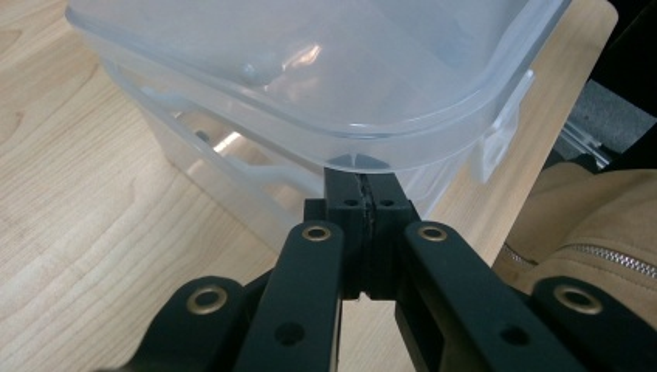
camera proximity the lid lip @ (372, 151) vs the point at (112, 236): lid lip @ (372, 151)
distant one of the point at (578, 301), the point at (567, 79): point at (567, 79)
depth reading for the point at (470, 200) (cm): 30
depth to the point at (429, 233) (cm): 8
